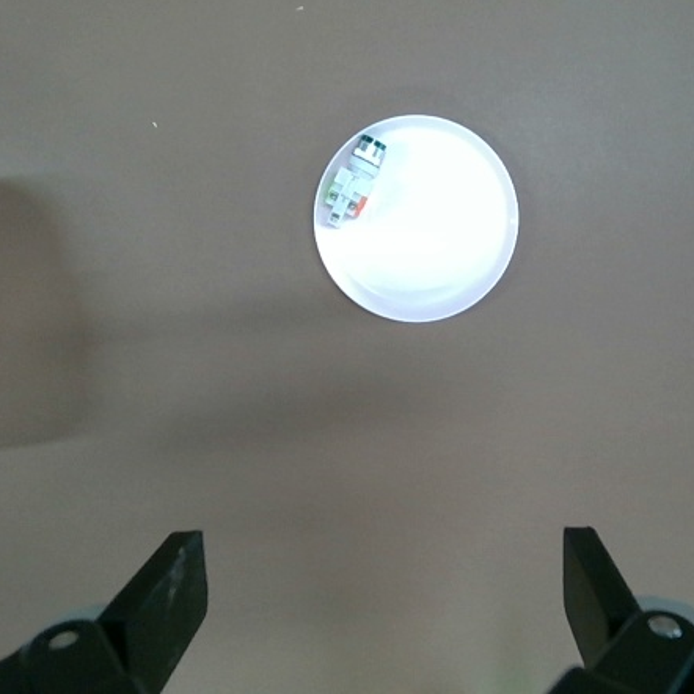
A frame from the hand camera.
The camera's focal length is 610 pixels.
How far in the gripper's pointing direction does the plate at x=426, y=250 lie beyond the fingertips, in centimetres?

About 41.6 cm.

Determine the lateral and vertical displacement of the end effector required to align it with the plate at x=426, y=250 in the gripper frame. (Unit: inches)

Right by 0.6 in, up by 3.0 in.

